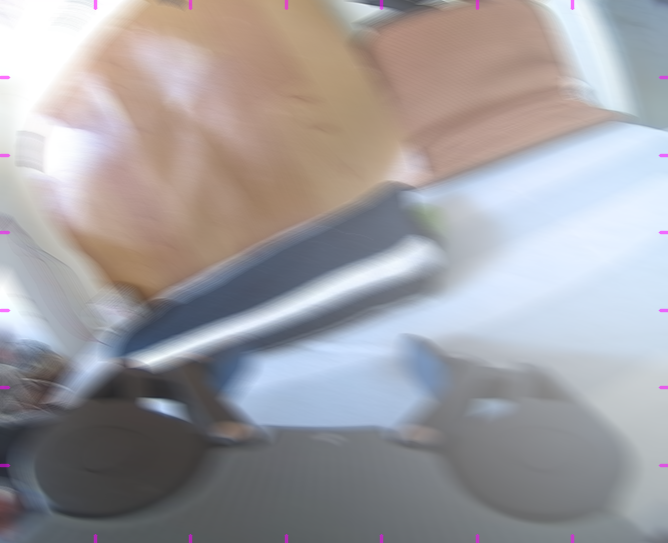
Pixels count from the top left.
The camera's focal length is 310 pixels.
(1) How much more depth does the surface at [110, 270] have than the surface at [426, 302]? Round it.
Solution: 39 centimeters
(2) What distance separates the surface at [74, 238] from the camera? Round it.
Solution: 54 centimeters
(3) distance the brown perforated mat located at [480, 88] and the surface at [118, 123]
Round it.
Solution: 62 centimeters
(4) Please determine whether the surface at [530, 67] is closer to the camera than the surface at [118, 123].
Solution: yes
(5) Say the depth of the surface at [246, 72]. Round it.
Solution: 37 centimeters
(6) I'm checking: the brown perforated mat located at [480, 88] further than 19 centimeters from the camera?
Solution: yes
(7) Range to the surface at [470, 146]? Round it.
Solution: 39 centimeters
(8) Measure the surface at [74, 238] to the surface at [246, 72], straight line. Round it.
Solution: 58 centimeters
